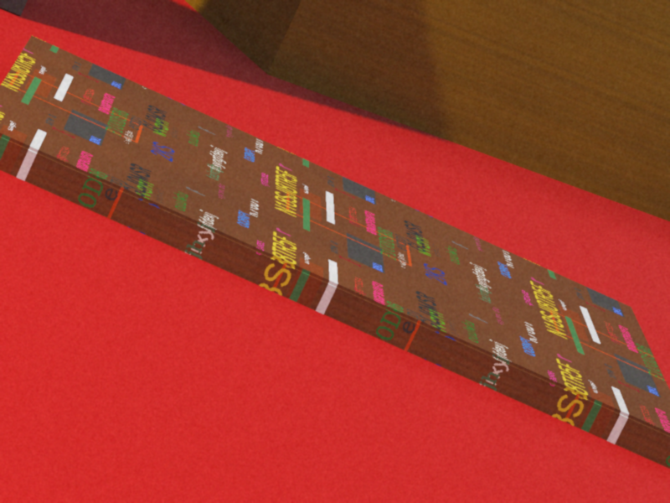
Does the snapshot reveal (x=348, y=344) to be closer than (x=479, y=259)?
Yes

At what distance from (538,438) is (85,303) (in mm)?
154

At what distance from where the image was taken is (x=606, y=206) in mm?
1224

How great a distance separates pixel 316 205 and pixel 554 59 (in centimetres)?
33.9

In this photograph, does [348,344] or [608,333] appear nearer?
[348,344]

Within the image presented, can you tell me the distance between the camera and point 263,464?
0.64m

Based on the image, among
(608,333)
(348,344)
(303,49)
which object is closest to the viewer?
(348,344)

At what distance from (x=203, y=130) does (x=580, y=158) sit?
0.35 m

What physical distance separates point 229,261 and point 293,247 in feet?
0.10

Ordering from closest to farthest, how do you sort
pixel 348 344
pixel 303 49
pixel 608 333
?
1. pixel 348 344
2. pixel 608 333
3. pixel 303 49

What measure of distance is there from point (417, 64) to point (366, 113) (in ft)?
0.11

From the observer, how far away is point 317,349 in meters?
0.76

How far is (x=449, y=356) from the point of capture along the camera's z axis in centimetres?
80.3

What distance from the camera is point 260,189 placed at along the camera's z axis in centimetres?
87.3

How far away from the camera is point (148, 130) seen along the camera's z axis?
0.88m

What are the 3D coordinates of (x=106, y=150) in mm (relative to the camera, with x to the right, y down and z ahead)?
(-71, -32, 827)

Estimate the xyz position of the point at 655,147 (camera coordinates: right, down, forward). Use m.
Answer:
(0.151, -0.049, 1.245)

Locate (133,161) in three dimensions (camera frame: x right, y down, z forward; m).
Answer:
(-0.063, -0.028, 0.829)

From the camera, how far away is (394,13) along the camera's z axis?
116.1 centimetres

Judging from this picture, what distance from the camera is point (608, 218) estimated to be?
1195 mm

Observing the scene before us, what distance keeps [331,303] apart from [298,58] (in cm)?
36.7

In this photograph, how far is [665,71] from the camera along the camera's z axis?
1231 millimetres
